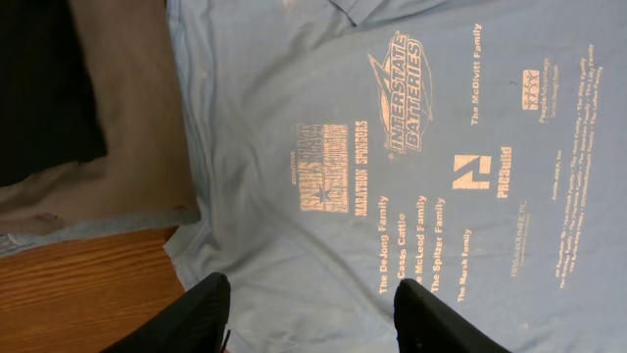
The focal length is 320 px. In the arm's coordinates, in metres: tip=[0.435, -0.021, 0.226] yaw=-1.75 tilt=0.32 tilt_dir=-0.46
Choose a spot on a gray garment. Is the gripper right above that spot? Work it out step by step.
Gray garment: at (447, 74)
Spot straight below the gripper: (293, 175)
Error right in the picture ≈ 0.155 m
Error up in the picture ≈ 0.103 m
Picture right, in the arm's axes = (cos(yaw), sin(yaw)) = (cos(-1.75), sin(-1.75)) = (-0.178, -0.984)
Picture up, in the arm's axes = (-sin(yaw), cos(yaw)) = (0.984, -0.178)
Move = error right × picture right + error up × picture up = 0.155 × (-0.178, -0.984) + 0.103 × (0.984, -0.178) = (0.074, -0.171) m
Goal = tip + move = (0.435, -0.021) + (0.074, -0.171) = (0.509, -0.192) m
Length of the move = √(0.074² + (-0.171)²) = 0.186 m
Lined up (within 0.02 m)? 0.186 ≥ 0.02, so no
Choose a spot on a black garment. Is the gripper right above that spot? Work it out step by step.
Black garment: at (51, 133)
Spot straight below the gripper: (293, 175)
Error right in the picture ≈ -0.164 m
Error up in the picture ≈ 0.042 m
Picture right, in the arm's axes = (cos(yaw), sin(yaw)) = (cos(-1.75), sin(-1.75)) = (-0.178, -0.984)
Picture up, in the arm's axes = (-sin(yaw), cos(yaw)) = (0.984, -0.178)
Move = error right × picture right + error up × picture up = -0.164 × (-0.178, -0.984) + 0.042 × (0.984, -0.178) = (0.071, 0.154) m
Goal = tip + move = (0.435, -0.021) + (0.071, 0.154) = (0.506, 0.133) m
Length of the move = √(0.071² + 0.154²) = 0.170 m
Lined up (within 0.02 m)? 0.170 ≥ 0.02, so no
